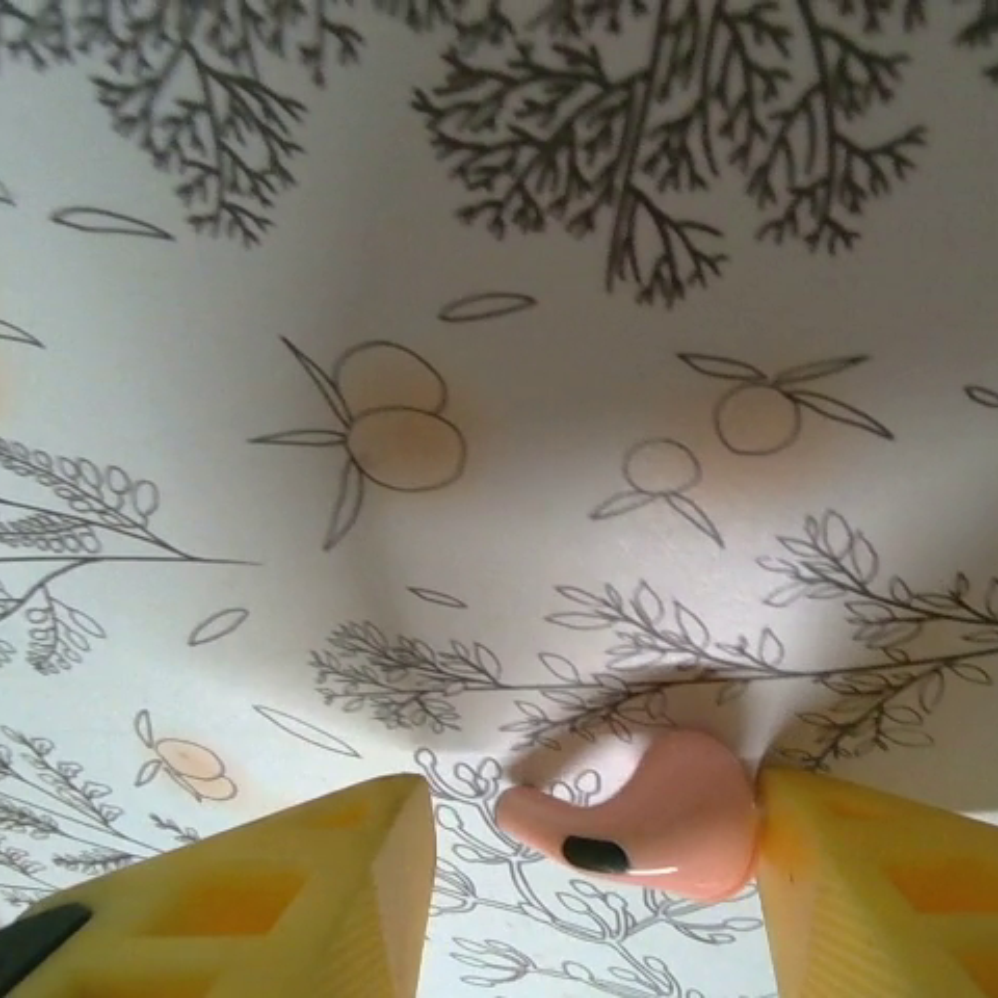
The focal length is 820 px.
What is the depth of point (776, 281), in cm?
5.8
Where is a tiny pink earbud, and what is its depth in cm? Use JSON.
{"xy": [676, 832], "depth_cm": 8.2}
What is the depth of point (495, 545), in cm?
7.7
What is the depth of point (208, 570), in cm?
8.6
